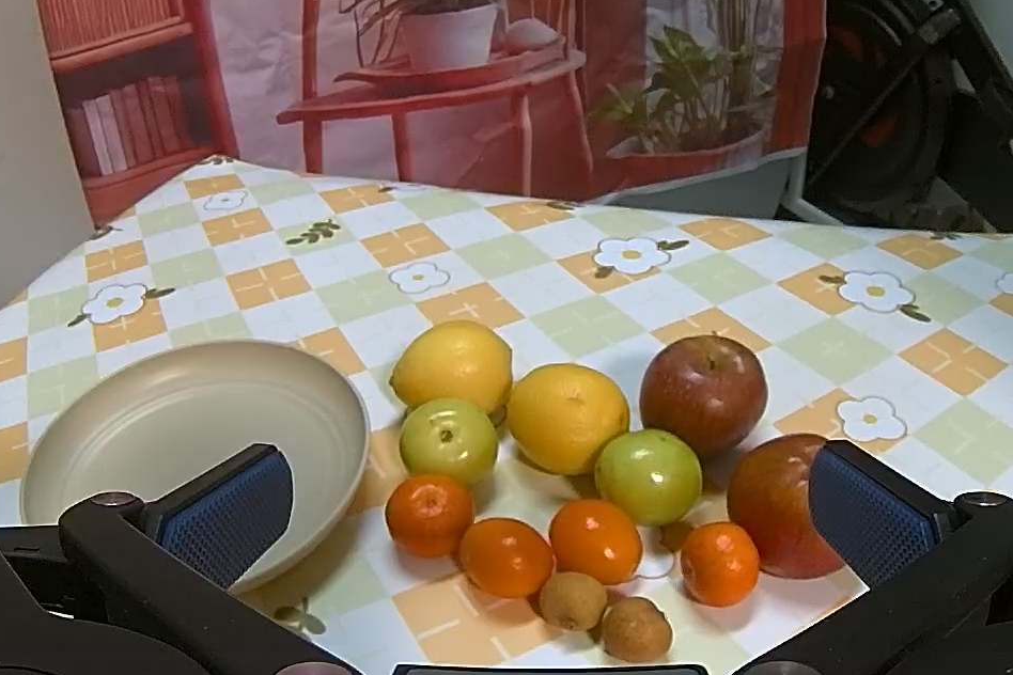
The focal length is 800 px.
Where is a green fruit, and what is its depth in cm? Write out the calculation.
Pixel: (649, 472)
Edges: (608, 443), (692, 506)
Span in pixels = sqrt((692 - 608)^2 + (506 - 443)^2) = 105 px
Physical span ≈ 4.8 cm
Depth = focal length * physical span / span in pixels = 800 * 4.8 / 105 = 36.6 cm
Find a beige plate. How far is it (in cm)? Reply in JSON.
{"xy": [156, 423], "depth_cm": 42.0}
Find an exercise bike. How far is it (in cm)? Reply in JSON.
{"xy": [916, 105], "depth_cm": 132.3}
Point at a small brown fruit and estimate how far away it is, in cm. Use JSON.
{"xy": [637, 630], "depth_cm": 28.9}
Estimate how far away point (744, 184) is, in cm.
144.3
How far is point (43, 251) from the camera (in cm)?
115.7
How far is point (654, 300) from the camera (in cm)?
53.7
